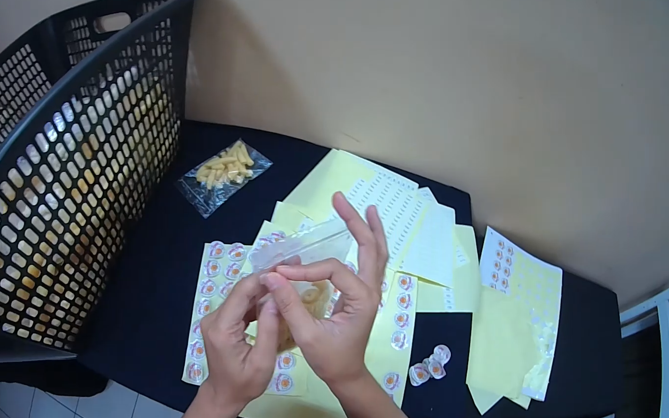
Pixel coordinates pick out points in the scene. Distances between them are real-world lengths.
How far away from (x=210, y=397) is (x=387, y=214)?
0.400 meters

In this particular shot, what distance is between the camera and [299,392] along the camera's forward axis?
1.083 ft

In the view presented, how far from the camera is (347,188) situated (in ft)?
1.755

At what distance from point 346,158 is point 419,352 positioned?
368 millimetres

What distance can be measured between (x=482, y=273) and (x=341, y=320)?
501mm

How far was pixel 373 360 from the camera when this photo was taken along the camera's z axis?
0.373 meters

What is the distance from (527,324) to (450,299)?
274 millimetres

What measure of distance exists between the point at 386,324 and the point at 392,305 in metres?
0.031

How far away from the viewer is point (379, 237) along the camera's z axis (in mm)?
245

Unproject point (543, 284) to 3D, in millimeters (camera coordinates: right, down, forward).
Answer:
(518, 158, 597)

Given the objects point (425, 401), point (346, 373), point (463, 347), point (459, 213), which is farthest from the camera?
point (459, 213)

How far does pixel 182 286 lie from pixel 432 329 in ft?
1.244

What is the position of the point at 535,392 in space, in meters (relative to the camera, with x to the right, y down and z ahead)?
(0.436, 0.348, 0.441)

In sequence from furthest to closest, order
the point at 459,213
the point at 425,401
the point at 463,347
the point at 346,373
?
the point at 459,213 > the point at 463,347 > the point at 425,401 > the point at 346,373

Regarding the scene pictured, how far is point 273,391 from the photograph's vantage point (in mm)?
323

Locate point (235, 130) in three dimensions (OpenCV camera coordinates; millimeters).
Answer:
(-185, -156, 550)

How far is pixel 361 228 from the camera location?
0.225m

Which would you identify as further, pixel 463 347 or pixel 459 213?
pixel 459 213

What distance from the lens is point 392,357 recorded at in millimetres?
381

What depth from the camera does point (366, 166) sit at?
1.893ft

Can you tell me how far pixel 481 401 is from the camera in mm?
427

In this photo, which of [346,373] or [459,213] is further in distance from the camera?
[459,213]
